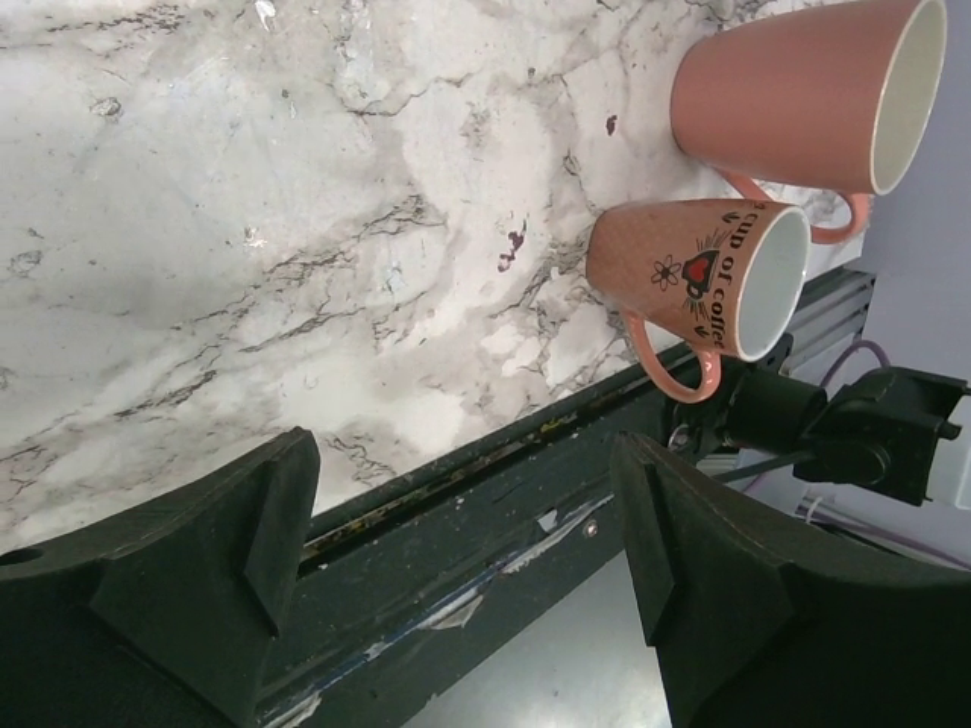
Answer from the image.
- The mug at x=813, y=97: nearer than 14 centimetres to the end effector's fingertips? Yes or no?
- No
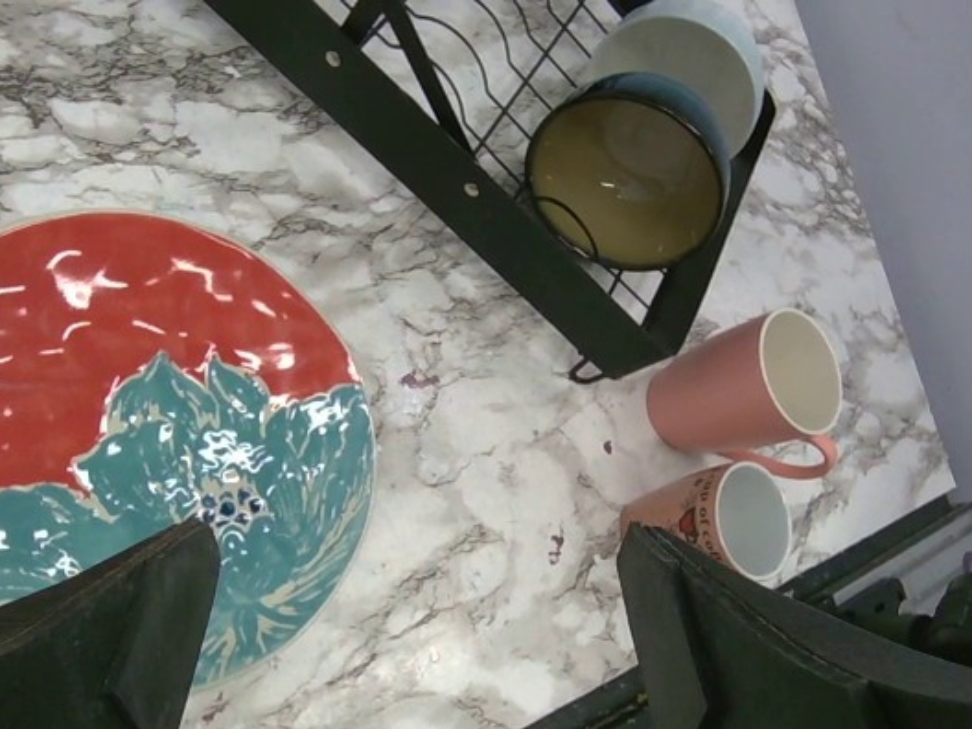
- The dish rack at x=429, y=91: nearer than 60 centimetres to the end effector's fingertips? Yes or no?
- Yes
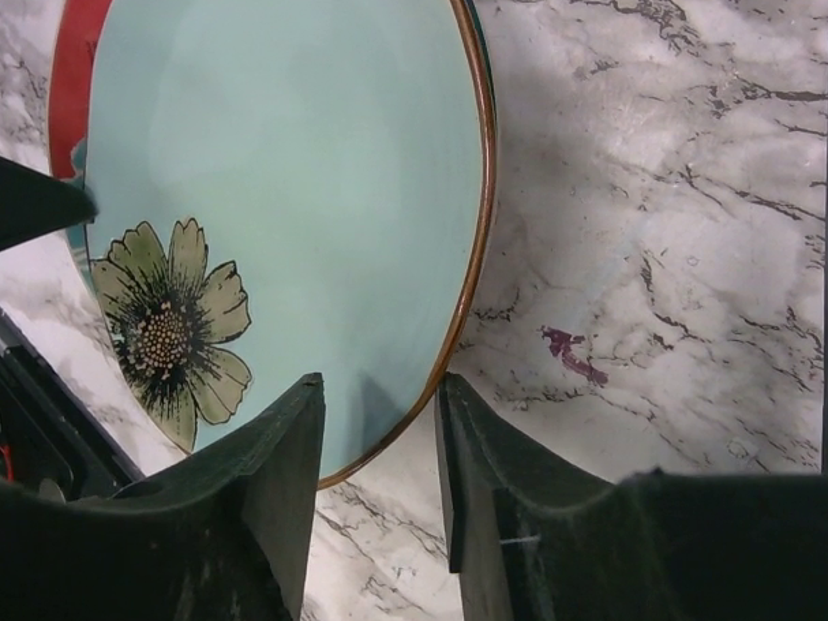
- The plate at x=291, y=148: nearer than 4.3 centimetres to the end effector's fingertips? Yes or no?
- No
